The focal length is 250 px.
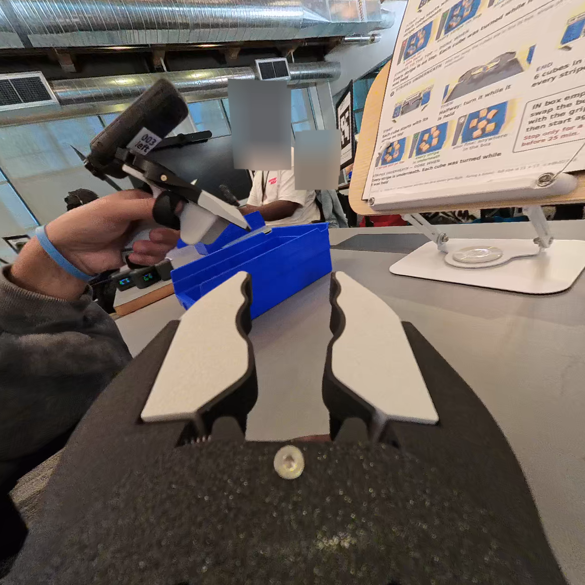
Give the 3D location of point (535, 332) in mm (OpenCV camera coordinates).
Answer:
(234, 39, 236)

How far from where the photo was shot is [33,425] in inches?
11.03

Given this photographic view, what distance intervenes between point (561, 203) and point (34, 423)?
58.9cm

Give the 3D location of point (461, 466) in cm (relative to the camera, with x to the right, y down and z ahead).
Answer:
(3.6, 3.7, 5.2)

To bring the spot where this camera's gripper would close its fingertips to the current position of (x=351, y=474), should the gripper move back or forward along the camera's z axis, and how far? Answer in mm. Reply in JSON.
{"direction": "back", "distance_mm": 96}

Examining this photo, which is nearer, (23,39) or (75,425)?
(75,425)

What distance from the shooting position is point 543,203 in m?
0.231

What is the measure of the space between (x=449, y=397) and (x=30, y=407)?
404mm

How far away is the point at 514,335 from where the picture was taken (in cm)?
24.0

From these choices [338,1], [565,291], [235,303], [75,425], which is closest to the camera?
[235,303]

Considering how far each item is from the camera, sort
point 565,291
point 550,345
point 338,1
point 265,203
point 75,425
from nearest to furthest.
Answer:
1. point 550,345
2. point 565,291
3. point 75,425
4. point 265,203
5. point 338,1

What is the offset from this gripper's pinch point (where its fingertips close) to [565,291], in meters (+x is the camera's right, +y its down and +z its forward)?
(0.305, 0.008, 0.130)

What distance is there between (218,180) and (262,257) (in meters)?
4.034

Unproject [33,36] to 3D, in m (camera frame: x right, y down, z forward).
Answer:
(-2.332, -2.307, 2.211)

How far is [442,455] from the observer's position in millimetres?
54

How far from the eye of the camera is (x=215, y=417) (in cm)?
6.5

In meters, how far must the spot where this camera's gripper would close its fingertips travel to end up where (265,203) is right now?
1.423

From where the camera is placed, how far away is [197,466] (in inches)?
1.91

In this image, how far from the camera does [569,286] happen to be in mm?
272

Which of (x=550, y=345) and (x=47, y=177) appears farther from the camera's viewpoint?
(x=47, y=177)

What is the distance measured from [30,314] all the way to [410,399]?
1.169 feet

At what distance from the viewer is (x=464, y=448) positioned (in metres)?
0.055

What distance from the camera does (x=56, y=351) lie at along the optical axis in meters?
0.268

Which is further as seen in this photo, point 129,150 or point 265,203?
point 265,203

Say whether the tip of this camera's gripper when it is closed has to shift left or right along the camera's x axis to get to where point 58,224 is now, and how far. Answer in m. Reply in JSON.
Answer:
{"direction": "left", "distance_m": 0.230}

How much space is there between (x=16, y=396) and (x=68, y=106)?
4885 millimetres

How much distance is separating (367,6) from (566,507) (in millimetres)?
5848
